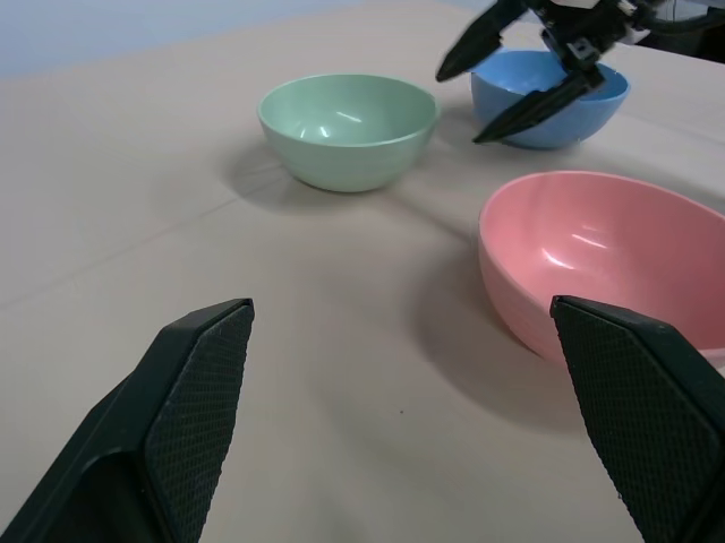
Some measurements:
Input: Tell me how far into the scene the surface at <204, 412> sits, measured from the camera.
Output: 0.072 meters
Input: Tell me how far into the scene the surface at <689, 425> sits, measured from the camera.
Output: 0.060 meters
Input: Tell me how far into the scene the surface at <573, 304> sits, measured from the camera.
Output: 0.094 meters
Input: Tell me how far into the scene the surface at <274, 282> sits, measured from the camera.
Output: 0.261 meters
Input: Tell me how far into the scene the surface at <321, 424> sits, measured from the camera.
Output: 0.193 meters
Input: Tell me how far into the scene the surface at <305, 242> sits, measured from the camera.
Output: 0.290 meters
